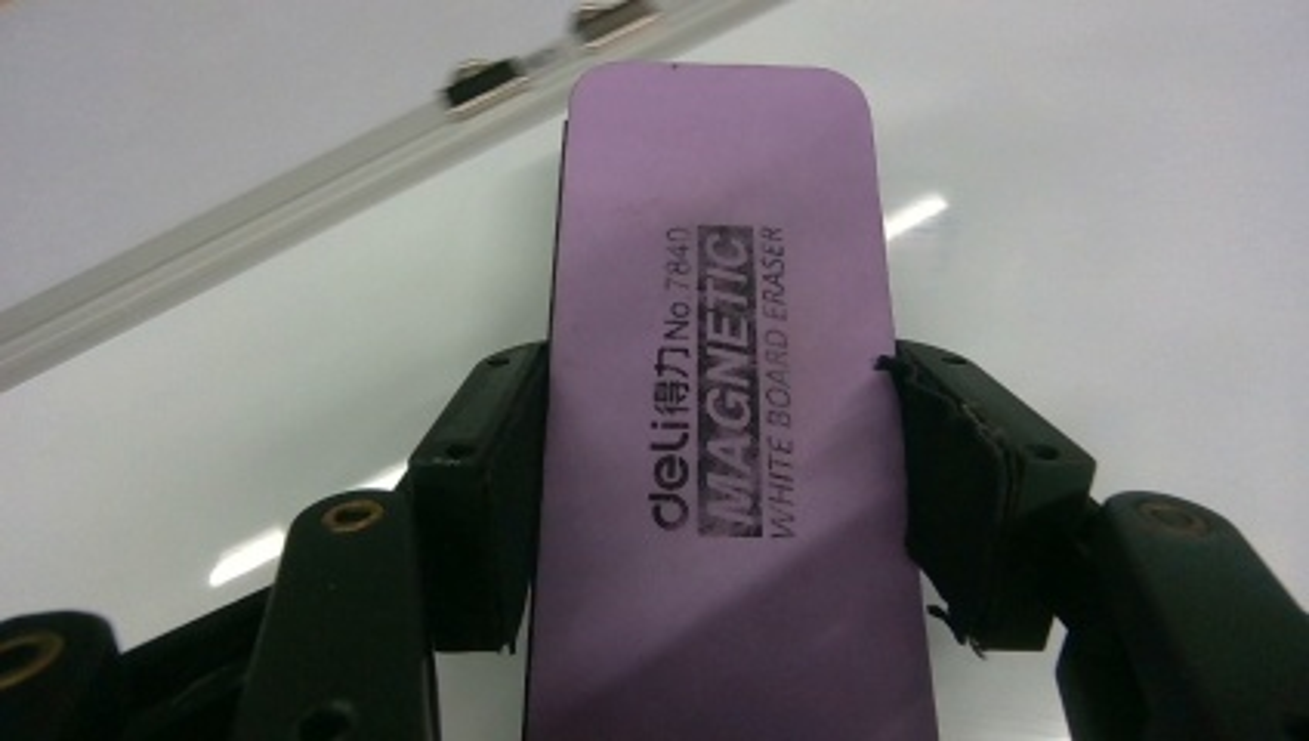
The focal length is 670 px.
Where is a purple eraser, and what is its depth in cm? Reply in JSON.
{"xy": [730, 600], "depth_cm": 7.9}
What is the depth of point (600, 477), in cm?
8.3
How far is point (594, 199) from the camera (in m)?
0.10
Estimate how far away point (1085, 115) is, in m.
0.14
